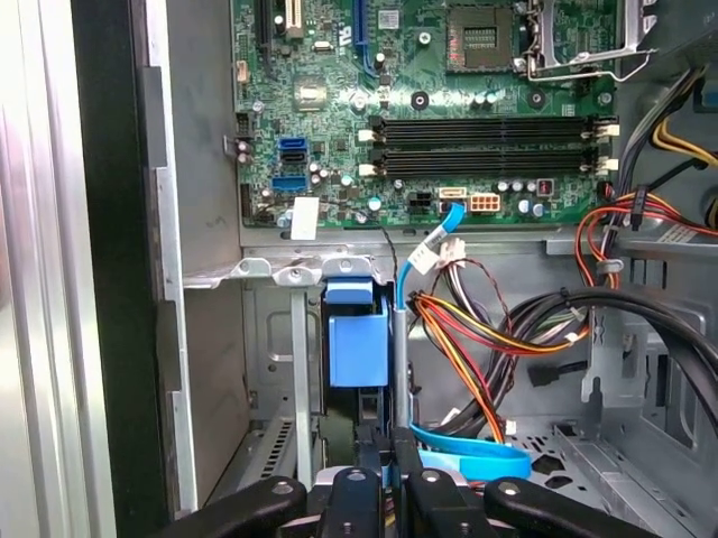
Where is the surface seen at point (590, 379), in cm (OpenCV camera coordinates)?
(13.8, 6.2, 26.2)

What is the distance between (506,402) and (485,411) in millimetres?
89

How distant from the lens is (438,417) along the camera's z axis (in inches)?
12.79

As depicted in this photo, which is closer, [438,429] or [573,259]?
[438,429]

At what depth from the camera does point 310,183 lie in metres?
0.29

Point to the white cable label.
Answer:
(421, 252)

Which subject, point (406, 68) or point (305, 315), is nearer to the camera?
point (305, 315)

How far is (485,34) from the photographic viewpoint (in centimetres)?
28.2

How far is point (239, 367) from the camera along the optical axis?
11.77 inches

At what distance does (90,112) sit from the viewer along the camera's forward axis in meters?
0.14

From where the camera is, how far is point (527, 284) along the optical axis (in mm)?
310

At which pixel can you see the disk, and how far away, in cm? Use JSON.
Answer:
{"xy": [359, 351], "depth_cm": 16.2}

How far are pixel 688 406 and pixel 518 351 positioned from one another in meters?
0.14

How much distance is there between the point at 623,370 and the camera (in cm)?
26.2

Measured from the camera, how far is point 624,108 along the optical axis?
0.30m

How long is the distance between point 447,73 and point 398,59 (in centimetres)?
3.2

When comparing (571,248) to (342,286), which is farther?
(571,248)

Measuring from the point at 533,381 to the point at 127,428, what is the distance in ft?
0.88

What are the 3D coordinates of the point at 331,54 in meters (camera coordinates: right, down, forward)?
(-0.018, -0.143, 0.285)
